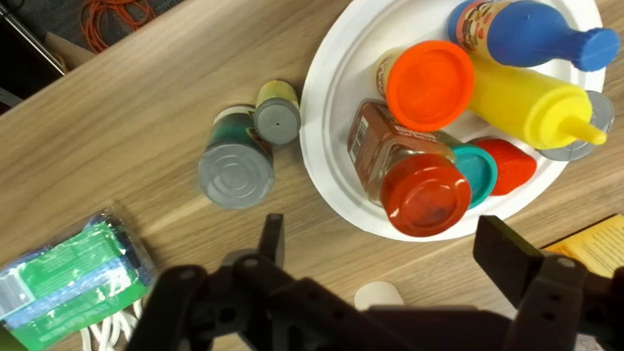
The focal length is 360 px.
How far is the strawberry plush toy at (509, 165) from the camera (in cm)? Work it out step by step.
Real span ≈ 3.6 cm
Opposite edges: (502, 140), (516, 188)
Span in the image = √((516 - 502)² + (188 - 140)²) = 50 px
Distance from the camera = focal length × real span / span in the image = 360 × 3.6 / 50 = 25.9 cm
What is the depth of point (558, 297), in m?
0.091
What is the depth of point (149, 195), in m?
0.284
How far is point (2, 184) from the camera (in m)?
0.268
